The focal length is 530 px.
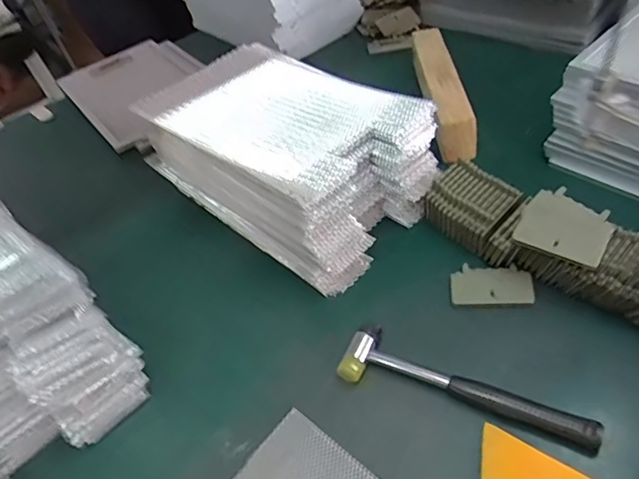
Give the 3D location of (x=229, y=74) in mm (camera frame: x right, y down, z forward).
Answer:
(-119, -221, 703)

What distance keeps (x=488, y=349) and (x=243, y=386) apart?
0.251 metres

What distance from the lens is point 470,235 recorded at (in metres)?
0.575

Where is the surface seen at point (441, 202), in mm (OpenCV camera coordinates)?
(142, -44, 603)

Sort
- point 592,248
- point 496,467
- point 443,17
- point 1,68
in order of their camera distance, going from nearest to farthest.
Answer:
point 496,467
point 592,248
point 443,17
point 1,68

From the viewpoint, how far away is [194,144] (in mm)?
611

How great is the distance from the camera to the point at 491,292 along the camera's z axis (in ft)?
1.784

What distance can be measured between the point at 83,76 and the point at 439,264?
2.774ft

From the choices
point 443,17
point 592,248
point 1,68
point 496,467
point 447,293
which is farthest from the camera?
point 1,68

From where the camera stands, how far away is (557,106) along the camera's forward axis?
24.04 inches

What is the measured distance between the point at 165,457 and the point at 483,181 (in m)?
0.446

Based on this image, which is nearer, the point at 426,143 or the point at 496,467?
the point at 496,467

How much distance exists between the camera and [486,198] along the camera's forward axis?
0.584 meters

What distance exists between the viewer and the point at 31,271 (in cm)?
42.5

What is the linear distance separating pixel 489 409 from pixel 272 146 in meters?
0.347

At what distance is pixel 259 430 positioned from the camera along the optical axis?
53.1 centimetres

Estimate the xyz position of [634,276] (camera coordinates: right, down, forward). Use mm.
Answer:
(299, 35, 477)

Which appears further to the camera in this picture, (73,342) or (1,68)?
(1,68)

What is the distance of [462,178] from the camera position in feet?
2.015

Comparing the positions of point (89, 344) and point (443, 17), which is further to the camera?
point (443, 17)

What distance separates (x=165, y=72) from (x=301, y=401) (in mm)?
740

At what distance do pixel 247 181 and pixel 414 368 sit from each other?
0.850 ft

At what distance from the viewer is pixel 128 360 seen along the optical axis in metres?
0.520
